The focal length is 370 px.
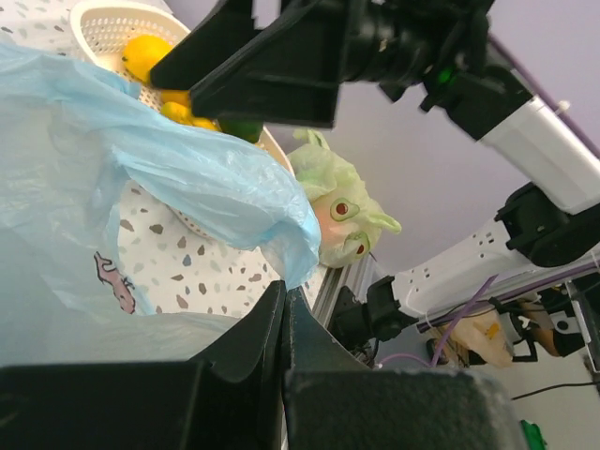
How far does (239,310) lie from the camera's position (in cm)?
51.6

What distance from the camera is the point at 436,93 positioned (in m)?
0.28

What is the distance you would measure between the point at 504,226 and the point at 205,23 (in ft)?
1.36

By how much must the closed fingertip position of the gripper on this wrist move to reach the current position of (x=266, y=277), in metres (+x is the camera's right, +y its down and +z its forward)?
(-0.056, 0.055, 0.446)

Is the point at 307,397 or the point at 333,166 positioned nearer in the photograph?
the point at 307,397

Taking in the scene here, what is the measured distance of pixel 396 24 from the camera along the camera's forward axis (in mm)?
251

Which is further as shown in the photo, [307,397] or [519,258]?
[519,258]

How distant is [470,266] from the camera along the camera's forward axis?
496 millimetres

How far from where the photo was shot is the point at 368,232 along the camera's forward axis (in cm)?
73.9

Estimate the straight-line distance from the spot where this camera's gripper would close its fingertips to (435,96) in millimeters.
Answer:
211

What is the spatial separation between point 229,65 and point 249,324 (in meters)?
0.14

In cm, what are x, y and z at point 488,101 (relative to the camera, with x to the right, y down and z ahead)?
(14.3, -9.8, 28.2)

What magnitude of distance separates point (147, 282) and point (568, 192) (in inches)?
18.82

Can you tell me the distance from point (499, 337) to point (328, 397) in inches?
50.45

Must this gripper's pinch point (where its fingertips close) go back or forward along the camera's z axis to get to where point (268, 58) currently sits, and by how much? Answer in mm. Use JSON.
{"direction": "forward", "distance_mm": 38}

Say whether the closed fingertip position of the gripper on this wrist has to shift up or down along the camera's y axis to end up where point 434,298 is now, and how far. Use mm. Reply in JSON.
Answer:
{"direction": "down", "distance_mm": 81}

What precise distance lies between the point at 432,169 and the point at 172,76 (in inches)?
25.28

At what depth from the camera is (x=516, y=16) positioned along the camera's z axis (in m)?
0.58

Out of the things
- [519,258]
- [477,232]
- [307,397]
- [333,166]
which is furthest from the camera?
[333,166]

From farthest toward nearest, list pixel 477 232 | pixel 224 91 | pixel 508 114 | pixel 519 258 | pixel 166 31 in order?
pixel 166 31
pixel 477 232
pixel 519 258
pixel 508 114
pixel 224 91

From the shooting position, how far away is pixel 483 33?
255mm

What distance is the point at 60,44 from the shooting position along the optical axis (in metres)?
0.48

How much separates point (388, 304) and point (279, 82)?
0.47m

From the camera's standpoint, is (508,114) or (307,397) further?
(508,114)

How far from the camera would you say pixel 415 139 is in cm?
76.4

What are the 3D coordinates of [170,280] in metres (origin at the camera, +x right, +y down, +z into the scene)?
(-0.168, 0.065, 0.451)

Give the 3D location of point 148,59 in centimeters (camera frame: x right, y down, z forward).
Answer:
(-23.1, -24.7, 53.1)
